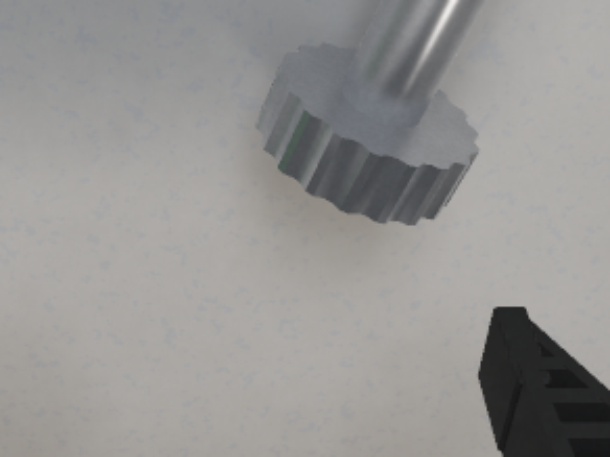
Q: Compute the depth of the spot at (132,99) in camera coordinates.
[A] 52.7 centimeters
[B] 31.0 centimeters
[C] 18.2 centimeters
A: C
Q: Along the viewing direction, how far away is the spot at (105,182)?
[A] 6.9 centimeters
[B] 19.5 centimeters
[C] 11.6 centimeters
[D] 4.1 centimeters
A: B
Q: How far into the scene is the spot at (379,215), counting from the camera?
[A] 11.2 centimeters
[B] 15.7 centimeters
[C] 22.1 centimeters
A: B
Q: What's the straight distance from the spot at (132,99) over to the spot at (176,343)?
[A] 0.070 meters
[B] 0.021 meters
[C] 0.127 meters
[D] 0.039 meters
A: A
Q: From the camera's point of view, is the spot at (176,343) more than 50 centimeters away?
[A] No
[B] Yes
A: A
